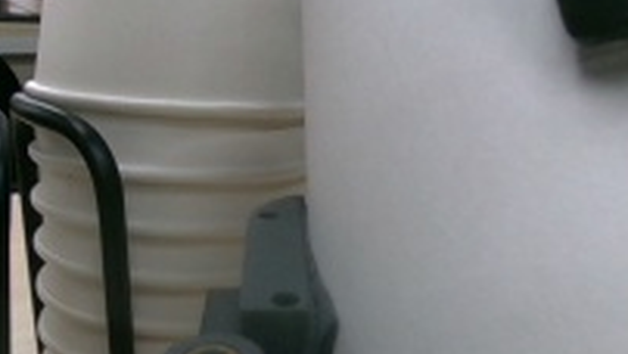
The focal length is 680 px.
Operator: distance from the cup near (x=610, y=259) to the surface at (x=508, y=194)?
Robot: Roughly 0.012 m.
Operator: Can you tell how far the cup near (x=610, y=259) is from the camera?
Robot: Roughly 0.063 m.
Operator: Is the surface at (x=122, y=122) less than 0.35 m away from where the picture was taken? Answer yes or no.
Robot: Yes.
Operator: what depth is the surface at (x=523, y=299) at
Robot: Roughly 0.066 m.
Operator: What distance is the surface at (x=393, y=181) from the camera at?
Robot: Roughly 0.082 m.
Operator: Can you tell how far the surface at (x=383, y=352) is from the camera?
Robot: Roughly 0.077 m.
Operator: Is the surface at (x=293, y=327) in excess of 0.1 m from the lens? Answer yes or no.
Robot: No.
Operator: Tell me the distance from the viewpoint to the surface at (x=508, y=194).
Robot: Roughly 0.070 m.
